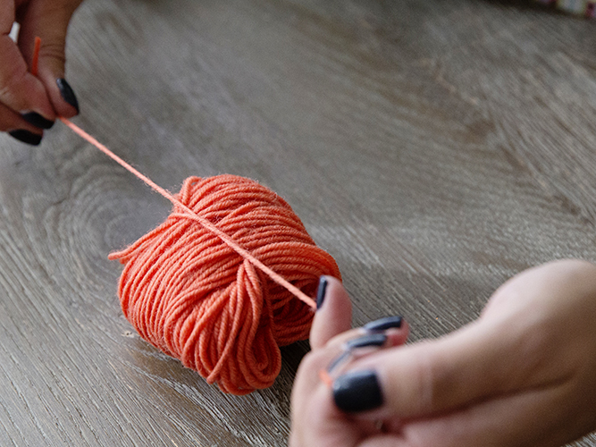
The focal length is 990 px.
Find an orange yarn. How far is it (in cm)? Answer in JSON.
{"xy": [220, 278], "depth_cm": 37.2}
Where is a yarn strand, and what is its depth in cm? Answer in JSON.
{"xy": [176, 202], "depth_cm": 39.6}
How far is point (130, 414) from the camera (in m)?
0.382
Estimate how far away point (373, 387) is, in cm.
30.1
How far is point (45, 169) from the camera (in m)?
0.474
